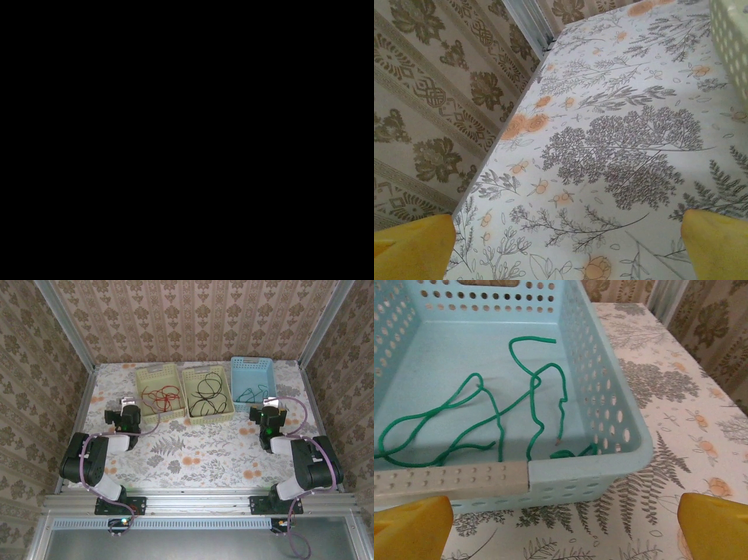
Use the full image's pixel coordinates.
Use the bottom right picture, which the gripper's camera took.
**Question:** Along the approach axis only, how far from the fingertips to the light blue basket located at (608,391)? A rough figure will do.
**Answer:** approximately 3 in

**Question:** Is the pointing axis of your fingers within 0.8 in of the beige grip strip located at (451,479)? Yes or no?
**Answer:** no

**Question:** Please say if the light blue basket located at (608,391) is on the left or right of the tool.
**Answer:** right

